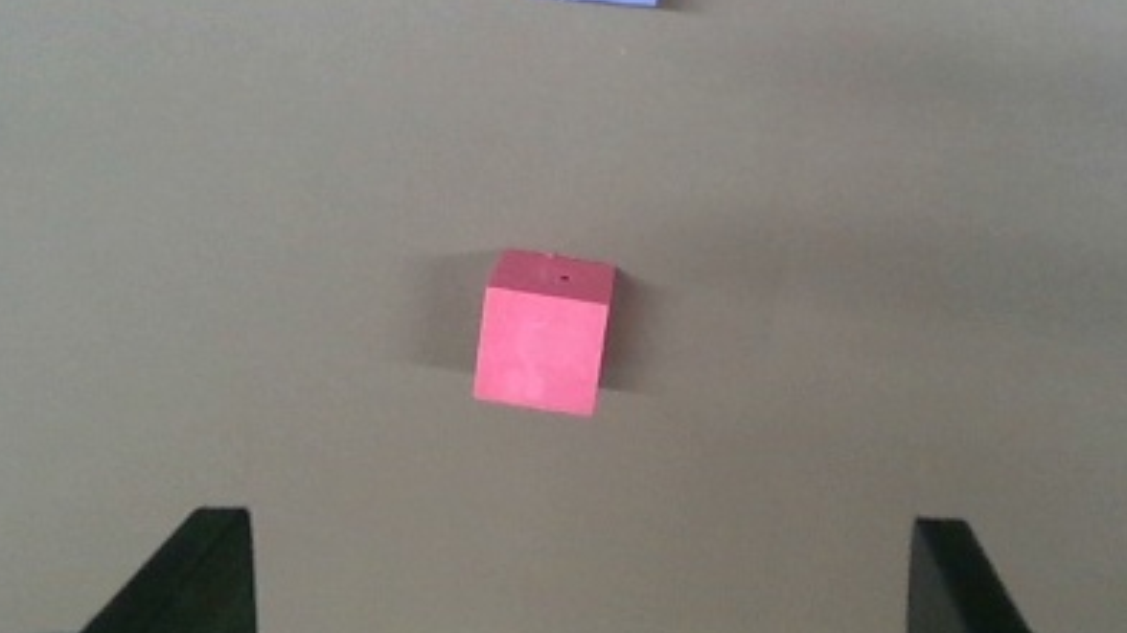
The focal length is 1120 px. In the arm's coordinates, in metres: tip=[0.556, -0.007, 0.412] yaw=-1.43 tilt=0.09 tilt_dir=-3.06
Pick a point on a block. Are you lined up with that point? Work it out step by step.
Block: at (544, 303)
Going straight down, the gripper lands at: (637, 137)
Gap right in the image ~ -0.045 m
Gap up in the image ~ -0.071 m
Image right, in the arm's axes = (cos(yaw), sin(yaw)) = (cos(-1.43), sin(-1.43)) = (0.140, -0.990)
Image up, in the arm's axes = (-sin(yaw), cos(yaw)) = (0.990, 0.140)
Move = gap right * image right + gap up * image up = -0.045 * (0.140, -0.990) + (-0.071) * (0.990, 0.140) = (-0.077, 0.035) m
Target = tip + move = (0.556, -0.007) + (-0.077, 0.035) = (0.479, 0.028) m
Distance to move = sqrt((-0.077)**2 + 0.035**2) = 0.085 m
Lined up (within 0.02 m)? 0.085 >= 0.02, so no
